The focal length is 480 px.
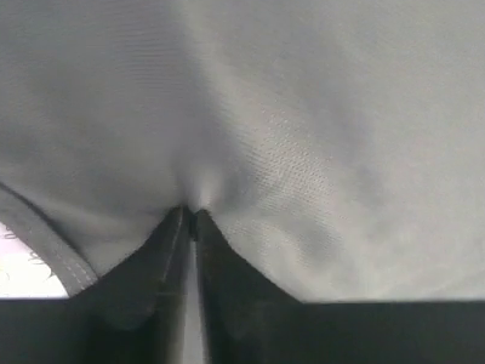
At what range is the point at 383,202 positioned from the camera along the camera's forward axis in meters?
0.17

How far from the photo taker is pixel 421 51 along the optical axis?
5.39 inches

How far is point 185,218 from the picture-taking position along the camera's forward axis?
0.438ft

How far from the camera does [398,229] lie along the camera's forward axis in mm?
183

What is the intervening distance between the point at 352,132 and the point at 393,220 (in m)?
0.05

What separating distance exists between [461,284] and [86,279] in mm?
158

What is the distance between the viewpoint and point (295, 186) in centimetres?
15.4

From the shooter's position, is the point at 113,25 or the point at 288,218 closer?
the point at 113,25

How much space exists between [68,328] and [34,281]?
132 mm

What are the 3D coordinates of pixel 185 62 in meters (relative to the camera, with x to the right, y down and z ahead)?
(-0.015, -0.030, 0.118)

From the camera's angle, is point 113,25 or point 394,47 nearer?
point 113,25

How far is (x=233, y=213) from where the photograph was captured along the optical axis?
0.15 m

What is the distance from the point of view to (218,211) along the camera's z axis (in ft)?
0.50

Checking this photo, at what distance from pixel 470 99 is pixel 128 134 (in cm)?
10.5

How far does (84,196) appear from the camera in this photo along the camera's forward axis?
0.444ft

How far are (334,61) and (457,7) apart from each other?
3.5cm

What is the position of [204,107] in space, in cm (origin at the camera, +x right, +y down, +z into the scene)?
(-1.0, -2.0, 12.8)

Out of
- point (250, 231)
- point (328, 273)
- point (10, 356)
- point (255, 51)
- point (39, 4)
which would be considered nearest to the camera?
point (10, 356)

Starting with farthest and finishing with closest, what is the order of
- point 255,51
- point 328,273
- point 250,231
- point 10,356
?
point 328,273 > point 250,231 > point 255,51 > point 10,356

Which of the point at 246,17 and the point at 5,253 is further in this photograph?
the point at 5,253

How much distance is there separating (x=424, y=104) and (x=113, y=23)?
0.313 feet

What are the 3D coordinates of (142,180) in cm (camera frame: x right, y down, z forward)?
(-2.9, -0.1, 13.8)

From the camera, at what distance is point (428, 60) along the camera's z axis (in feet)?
0.46
